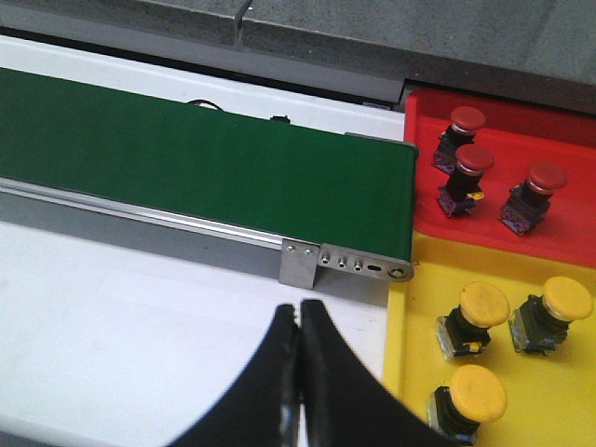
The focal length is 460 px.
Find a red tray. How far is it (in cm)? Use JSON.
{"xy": [522, 134], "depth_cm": 61.1}
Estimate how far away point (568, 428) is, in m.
0.371
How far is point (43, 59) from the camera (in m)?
0.646
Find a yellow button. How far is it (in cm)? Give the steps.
Position in the image: (479, 396)
Edges: (459, 412), (495, 376)
Span in the image = √((495 − 459)² + (412 − 376)²) = 51 px
True span ≈ 3.5 cm
Depth = focal length × true span / span in the image = 460 × 3.5 / 51 = 31.6 cm
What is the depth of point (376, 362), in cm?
39.8
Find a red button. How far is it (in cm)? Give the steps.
Position in the image: (475, 157)
Edges: (456, 151), (493, 163)
Span in the image = √((493 − 456)² + (163 − 151)²) = 39 px
True span ≈ 3.7 cm
Depth = focal length × true span / span in the image = 460 × 3.7 / 39 = 43.6 cm
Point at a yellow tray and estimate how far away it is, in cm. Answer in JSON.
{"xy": [551, 388], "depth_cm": 39.2}
